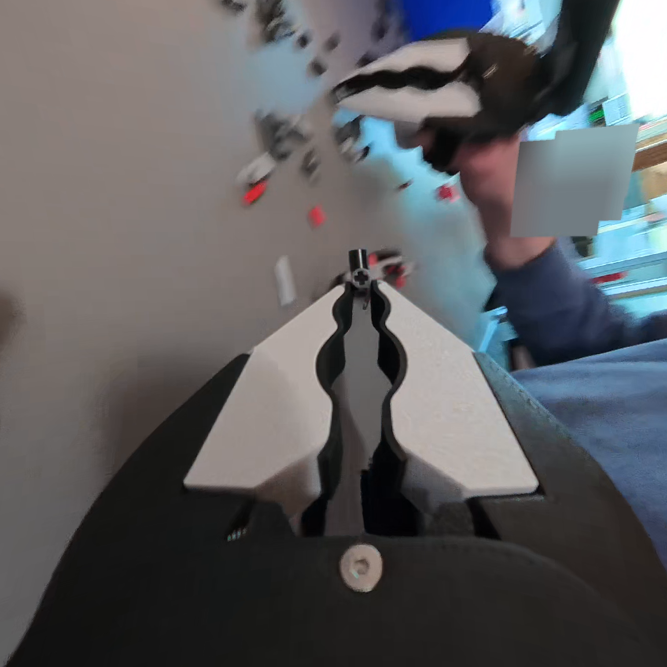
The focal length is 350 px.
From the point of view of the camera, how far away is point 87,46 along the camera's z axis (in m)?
0.133

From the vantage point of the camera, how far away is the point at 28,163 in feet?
0.380

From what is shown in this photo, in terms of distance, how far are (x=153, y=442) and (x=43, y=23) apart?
14.7 cm

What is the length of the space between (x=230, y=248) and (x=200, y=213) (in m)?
0.019

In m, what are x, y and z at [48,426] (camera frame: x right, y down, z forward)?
(-0.080, 0.026, 0.110)

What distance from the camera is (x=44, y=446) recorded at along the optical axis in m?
0.109

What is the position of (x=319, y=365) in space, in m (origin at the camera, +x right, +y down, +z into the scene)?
(-0.003, 0.008, 0.092)

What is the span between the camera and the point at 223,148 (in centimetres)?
17.4

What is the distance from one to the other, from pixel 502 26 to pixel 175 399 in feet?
1.900

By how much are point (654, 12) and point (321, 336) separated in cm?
650.9

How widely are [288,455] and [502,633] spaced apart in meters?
0.042

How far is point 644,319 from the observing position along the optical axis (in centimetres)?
36.1

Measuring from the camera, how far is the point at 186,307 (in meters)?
0.147

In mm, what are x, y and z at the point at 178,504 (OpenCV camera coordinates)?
(-26, 29, 64)

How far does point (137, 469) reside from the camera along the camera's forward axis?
7.1 cm

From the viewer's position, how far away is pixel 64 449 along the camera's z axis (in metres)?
0.112

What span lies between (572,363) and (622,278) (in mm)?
5432

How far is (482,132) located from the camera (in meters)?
0.246
